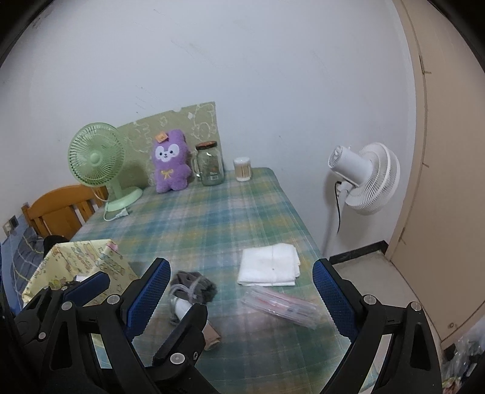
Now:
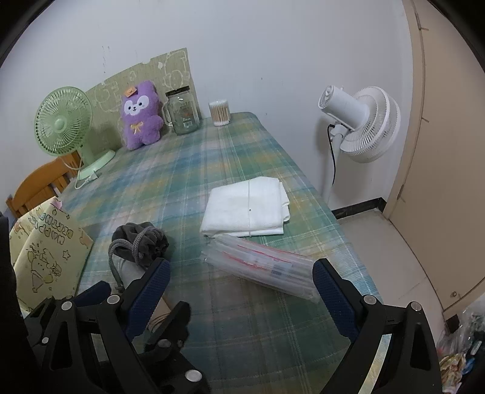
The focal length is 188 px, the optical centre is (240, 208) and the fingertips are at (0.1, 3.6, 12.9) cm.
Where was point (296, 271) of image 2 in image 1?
[302, 310]
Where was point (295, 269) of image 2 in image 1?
[302, 309]
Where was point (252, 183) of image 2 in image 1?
[275, 248]
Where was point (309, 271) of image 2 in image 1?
[310, 309]
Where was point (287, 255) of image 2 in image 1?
[297, 300]
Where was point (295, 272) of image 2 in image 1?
[302, 311]
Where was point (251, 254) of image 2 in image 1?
[274, 299]
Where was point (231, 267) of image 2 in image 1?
[261, 306]
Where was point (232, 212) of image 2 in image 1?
[261, 269]
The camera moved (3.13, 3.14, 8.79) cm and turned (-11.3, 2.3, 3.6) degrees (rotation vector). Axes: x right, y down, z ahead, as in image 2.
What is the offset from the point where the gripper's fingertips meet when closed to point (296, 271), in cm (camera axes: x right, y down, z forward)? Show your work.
Same point in image 1: (302, 310)
Lens distortion: too large to triangulate
Depth by eye ≈ 14.1 cm
Right of the camera ≈ 4.5 cm
Down from the camera ≈ 5.1 cm
Offset = (right, down, depth) − fingertips = (4.5, 5.1, 14.1) − (0.1, 3.6, 12.9) = (4.4, 1.5, 1.2) cm
Would closing now pinch that exact spot? maybe
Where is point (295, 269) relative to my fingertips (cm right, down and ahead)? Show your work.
Same point in image 1: (302, 309)
Lens distortion: too large to triangulate
Depth by eye ≈ 14.2 cm
Right of the camera ≈ 4.4 cm
Down from the camera ≈ 4.9 cm
Offset = (right, down, depth) − fingertips = (4.4, 4.9, 14.2) − (0.1, 3.6, 12.9) = (4.3, 1.3, 1.3) cm
Would closing now pinch that exact spot? maybe
